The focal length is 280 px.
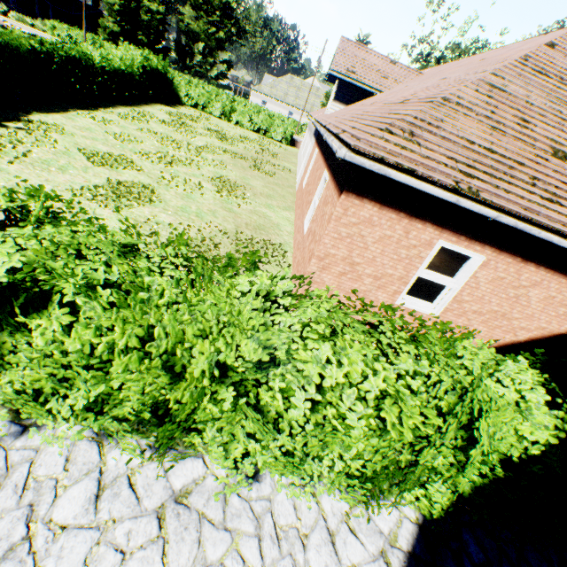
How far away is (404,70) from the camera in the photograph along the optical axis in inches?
543

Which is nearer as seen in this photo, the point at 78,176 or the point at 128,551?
the point at 128,551

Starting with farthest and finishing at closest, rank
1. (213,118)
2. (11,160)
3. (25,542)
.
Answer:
1. (213,118)
2. (11,160)
3. (25,542)

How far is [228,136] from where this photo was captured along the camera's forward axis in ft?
72.2

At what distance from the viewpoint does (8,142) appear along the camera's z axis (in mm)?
8406

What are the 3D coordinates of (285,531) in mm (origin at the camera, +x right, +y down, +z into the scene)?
(24, 2670, 3057)

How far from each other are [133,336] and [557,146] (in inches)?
317

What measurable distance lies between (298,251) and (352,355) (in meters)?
5.85

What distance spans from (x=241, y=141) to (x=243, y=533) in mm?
23821

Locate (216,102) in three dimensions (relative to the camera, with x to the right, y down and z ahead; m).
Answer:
(-6.80, -18.42, 28.83)

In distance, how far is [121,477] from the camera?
9.68 ft

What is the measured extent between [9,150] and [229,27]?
3091 inches

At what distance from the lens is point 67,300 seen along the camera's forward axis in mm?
2184

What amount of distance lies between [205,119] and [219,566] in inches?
1162

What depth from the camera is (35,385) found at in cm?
238

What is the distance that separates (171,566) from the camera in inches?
101

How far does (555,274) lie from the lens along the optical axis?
18.5 ft

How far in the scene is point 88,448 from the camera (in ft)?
10.0

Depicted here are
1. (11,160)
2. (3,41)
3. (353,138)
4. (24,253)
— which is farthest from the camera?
(3,41)

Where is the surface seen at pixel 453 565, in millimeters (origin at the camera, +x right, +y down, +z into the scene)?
(1993, 3314, 3330)

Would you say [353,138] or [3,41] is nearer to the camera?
[353,138]

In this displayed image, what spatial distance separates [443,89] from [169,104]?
26.1 metres

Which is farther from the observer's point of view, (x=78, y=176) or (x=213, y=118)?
(x=213, y=118)
